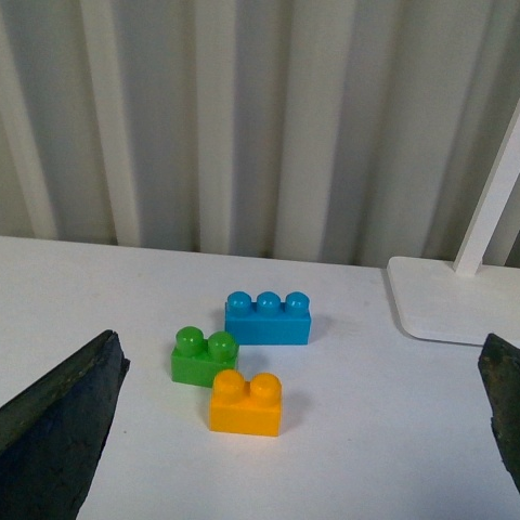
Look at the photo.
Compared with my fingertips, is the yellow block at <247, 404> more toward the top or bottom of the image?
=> Bottom.
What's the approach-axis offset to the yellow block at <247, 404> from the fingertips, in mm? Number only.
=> 193
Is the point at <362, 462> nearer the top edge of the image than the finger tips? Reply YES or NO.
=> NO.
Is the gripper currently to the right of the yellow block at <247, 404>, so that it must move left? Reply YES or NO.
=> YES.
